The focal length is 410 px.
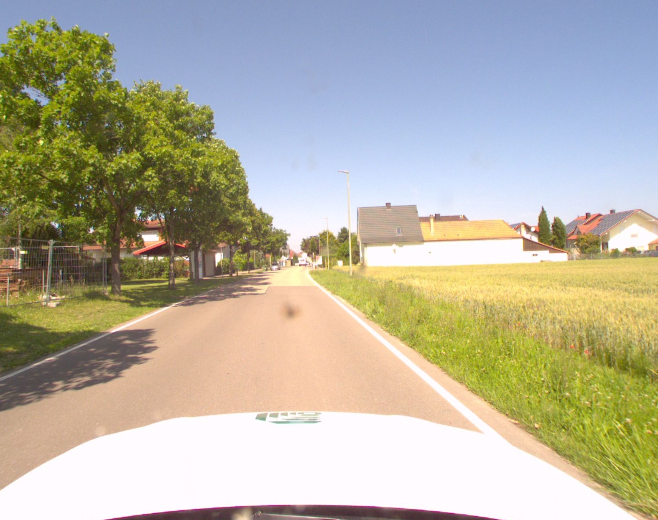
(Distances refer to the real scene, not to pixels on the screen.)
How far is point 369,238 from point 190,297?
47708mm

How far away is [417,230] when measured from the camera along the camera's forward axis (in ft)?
213

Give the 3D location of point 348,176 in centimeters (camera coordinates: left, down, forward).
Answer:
(-125, -623, 3082)

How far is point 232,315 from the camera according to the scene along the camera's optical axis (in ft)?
37.4

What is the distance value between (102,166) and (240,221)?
21.3 metres

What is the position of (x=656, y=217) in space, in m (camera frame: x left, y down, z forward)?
(-57.40, -7.44, 79.35)

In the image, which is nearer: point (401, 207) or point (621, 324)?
point (621, 324)

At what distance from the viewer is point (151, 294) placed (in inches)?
769

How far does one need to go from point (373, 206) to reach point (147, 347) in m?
61.4

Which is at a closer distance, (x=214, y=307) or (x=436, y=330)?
(x=436, y=330)

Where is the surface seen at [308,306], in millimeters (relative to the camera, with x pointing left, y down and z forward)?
(749, 1503, 13353)

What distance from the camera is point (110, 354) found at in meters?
6.79

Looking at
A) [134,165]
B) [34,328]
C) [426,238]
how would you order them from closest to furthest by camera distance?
[34,328] → [134,165] → [426,238]

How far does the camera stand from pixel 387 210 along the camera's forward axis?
67.1m

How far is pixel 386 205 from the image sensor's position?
221 feet

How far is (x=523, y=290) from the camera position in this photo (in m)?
12.3

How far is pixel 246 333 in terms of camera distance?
27.7ft

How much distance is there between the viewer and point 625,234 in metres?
80.6

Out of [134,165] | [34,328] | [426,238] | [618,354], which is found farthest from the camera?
[426,238]

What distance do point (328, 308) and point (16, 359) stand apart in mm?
8181

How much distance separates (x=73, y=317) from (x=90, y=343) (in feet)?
11.9

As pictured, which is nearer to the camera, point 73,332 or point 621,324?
point 621,324

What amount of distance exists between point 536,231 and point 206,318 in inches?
3308
